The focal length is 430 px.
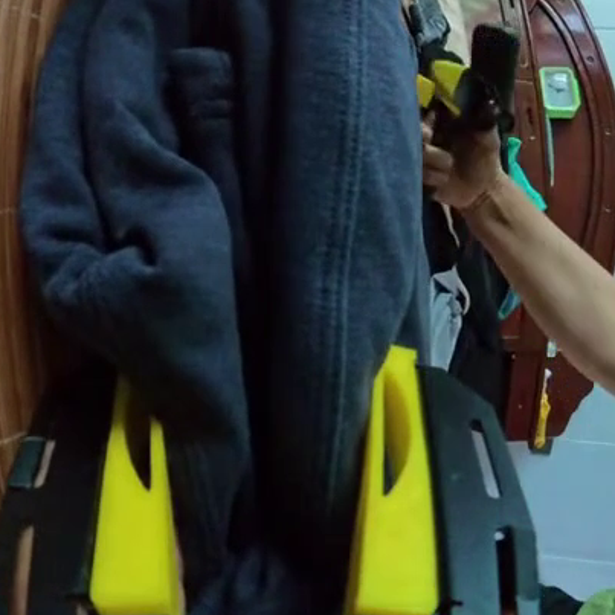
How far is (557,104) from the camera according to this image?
1678 mm

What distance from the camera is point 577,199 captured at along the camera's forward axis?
1734 millimetres

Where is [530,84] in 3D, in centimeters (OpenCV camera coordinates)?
(98.1, -97.7, 163.6)

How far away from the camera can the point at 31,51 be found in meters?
0.166

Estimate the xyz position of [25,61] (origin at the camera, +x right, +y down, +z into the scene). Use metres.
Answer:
(-0.132, -0.124, 0.164)

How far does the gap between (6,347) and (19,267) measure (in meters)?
0.037

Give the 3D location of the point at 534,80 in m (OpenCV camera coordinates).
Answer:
(1.007, -1.003, 1.634)

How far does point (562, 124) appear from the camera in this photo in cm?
170.5

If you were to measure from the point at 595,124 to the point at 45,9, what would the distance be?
2194mm

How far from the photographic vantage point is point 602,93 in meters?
1.642

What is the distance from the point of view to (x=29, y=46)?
165mm

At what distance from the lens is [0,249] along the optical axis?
162 mm

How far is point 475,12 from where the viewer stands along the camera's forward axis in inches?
65.63

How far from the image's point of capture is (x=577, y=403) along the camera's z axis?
5.977 feet
